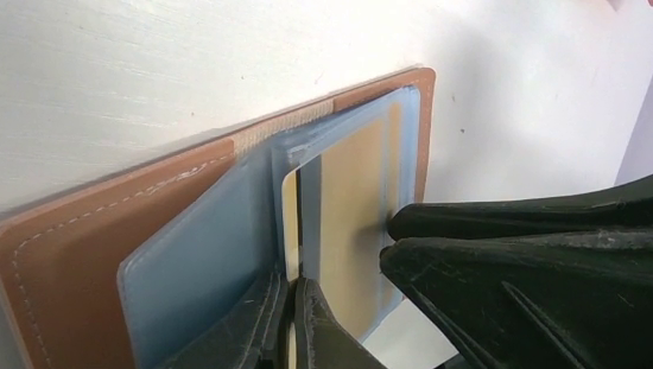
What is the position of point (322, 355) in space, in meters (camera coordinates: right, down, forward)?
(-0.001, 0.029, 0.084)

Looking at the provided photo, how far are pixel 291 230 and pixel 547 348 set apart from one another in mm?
87

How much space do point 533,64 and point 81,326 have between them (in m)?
0.273

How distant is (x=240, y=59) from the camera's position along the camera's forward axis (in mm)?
128

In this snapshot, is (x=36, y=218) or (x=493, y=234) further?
(x=493, y=234)

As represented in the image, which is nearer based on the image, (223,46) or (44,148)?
(44,148)

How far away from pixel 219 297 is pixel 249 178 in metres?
0.031

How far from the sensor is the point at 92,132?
0.336 ft

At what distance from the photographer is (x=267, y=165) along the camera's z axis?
134mm

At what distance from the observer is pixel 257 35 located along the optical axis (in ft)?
0.429

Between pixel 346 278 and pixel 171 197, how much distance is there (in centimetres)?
7.6

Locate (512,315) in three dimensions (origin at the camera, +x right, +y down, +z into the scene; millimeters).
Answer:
(57, 40, 156)

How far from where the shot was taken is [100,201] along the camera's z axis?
105mm

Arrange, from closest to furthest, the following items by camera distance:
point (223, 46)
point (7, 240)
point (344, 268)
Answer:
point (7, 240) < point (223, 46) < point (344, 268)

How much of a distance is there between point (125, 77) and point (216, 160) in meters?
0.030

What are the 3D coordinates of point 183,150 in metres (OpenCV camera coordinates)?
(-0.034, -0.008, 0.121)

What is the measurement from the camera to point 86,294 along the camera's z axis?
105 millimetres

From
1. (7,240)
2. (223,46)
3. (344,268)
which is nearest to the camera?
(7,240)

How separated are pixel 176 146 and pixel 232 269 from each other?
34 millimetres

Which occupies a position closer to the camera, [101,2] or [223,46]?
[101,2]

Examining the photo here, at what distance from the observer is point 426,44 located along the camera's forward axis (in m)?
0.199

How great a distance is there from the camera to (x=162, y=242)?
110mm

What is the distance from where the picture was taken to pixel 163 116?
0.115 metres
